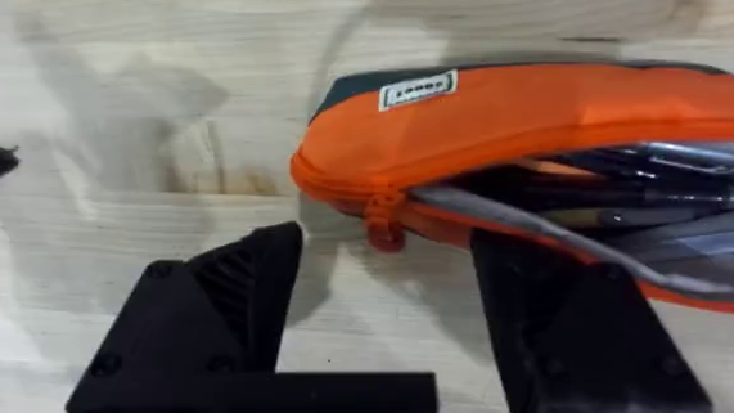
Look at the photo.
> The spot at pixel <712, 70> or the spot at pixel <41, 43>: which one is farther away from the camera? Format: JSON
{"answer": "spot at pixel <41, 43>"}
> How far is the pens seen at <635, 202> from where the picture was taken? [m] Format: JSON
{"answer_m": 0.218}
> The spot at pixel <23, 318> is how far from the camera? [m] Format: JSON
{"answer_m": 0.352}
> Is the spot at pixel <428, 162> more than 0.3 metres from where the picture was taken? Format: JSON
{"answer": false}
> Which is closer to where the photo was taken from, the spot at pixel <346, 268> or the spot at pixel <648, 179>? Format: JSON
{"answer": "spot at pixel <648, 179>"}
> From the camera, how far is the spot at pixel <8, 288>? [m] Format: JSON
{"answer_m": 0.347}
